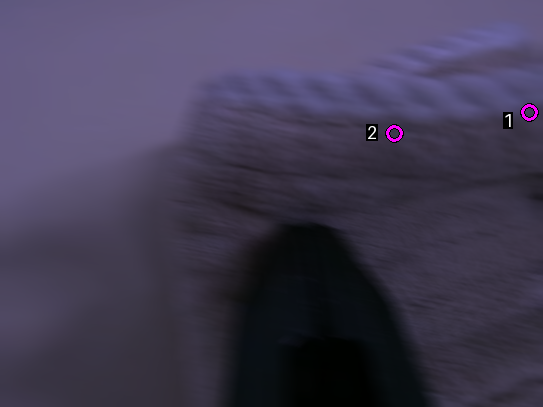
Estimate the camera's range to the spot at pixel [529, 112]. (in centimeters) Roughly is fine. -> 8
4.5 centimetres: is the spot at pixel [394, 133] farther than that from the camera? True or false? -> true
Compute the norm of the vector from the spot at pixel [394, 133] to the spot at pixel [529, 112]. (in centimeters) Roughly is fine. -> 4
